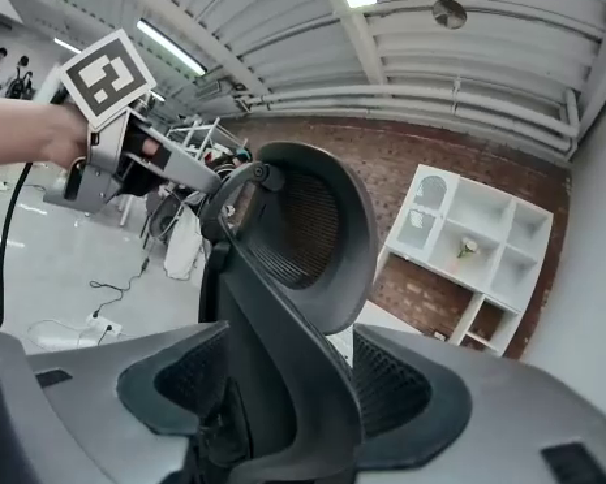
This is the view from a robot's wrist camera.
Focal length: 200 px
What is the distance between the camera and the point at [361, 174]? 1.83m or so.
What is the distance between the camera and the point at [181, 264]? 1.85m or so.
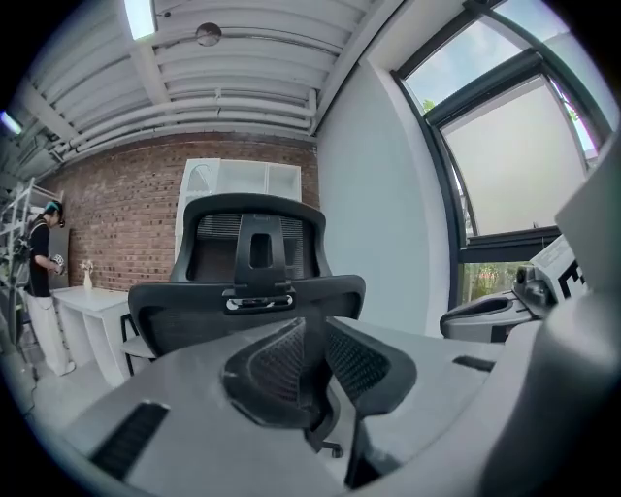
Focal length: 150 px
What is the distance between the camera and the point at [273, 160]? 1.46m or so.
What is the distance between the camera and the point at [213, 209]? 0.21m or so.
